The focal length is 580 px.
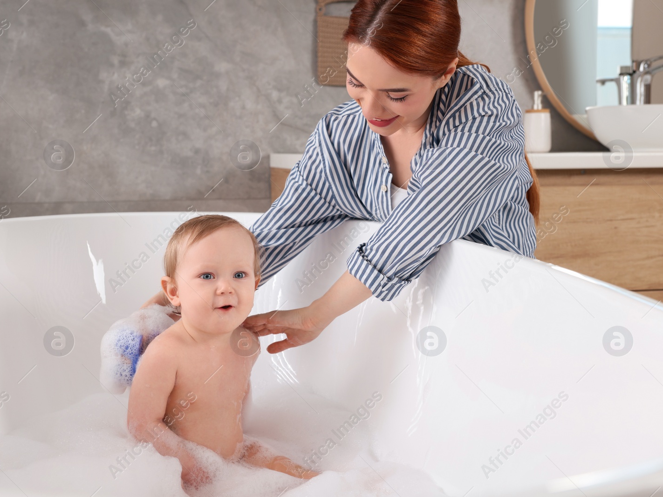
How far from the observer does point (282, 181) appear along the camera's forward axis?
71.7 inches

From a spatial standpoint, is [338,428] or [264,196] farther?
[264,196]

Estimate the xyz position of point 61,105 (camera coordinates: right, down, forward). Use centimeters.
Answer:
(-81, -43, 175)

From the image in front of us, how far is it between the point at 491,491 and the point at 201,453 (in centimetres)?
42

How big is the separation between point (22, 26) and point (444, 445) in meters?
1.64

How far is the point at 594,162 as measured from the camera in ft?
4.60

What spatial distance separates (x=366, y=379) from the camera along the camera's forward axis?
1.09 meters

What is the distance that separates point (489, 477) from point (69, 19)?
5.57ft

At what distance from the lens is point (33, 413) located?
1.08 metres

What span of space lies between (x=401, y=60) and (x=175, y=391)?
1.90 ft

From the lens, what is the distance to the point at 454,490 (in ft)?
2.54

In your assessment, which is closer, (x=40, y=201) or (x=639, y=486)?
(x=639, y=486)

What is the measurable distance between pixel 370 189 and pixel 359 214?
8 centimetres

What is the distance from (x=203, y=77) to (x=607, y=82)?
137 centimetres

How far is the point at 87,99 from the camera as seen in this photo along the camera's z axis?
1.76 m

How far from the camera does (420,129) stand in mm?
1023

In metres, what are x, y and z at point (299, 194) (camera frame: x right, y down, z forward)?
(-0.06, -0.11, 1.14)

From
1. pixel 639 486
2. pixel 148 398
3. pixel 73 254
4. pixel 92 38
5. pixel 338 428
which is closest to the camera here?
pixel 639 486

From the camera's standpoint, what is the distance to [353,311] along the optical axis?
1.15 metres

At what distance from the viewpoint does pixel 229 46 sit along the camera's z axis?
1851 millimetres

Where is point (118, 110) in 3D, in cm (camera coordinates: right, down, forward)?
(-66, -42, 179)

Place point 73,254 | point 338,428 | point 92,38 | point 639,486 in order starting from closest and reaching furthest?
point 639,486
point 338,428
point 73,254
point 92,38
